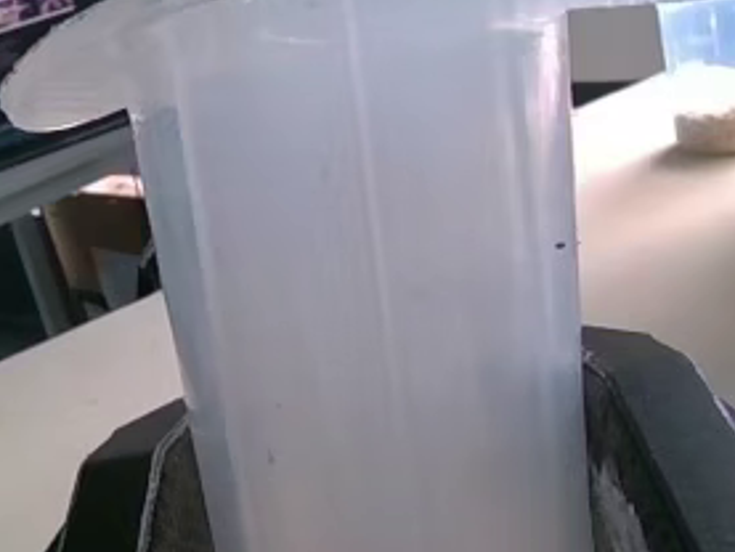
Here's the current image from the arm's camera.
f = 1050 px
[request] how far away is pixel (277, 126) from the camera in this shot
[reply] 7.5 centimeters
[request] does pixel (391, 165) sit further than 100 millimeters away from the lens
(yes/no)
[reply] no
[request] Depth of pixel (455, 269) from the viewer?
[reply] 7.7 centimeters
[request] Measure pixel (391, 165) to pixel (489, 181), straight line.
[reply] 0.7 centimeters
